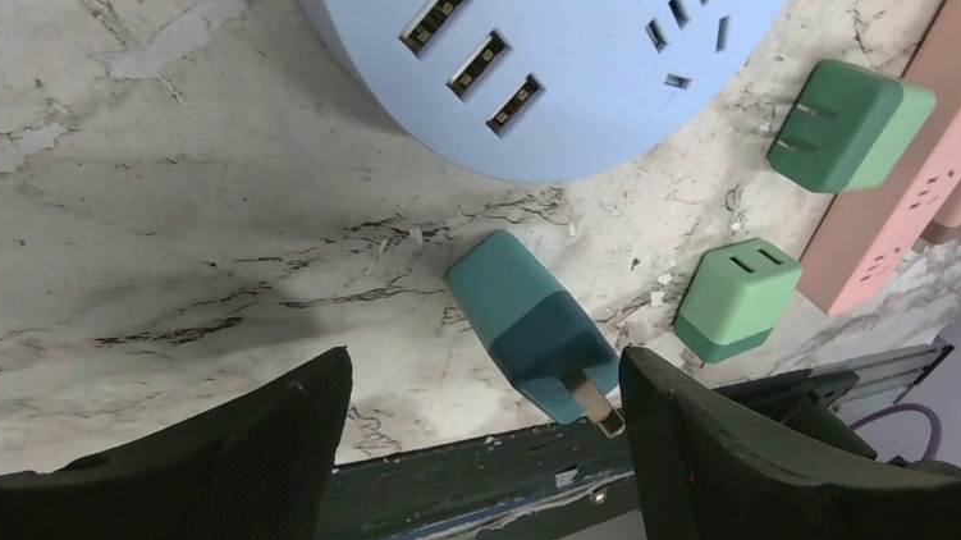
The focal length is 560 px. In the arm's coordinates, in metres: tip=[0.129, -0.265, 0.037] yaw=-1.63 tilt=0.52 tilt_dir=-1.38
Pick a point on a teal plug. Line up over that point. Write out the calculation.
Teal plug: at (531, 329)
Where the gripper would land: (482, 352)
Offset right in the picture ≈ 0.010 m
Offset up in the picture ≈ 0.011 m
Picture right, in the arm's axes = (cos(yaw), sin(yaw)) = (cos(-1.63), sin(-1.63)) = (-0.059, -0.998)
Picture up, in the arm's axes = (-sin(yaw), cos(yaw)) = (0.998, -0.059)
Move = offset right × picture right + offset up × picture up = 0.010 × (-0.059, -0.998) + 0.011 × (0.998, -0.059) = (0.010, -0.011) m
Target = tip + move = (0.129, -0.265) + (0.010, -0.011) = (0.139, -0.276) m
Distance to move = √(0.010² + (-0.011)²) = 0.015 m
Lined up before moving (within 0.02 m)? 0.015 < 0.02, so yes
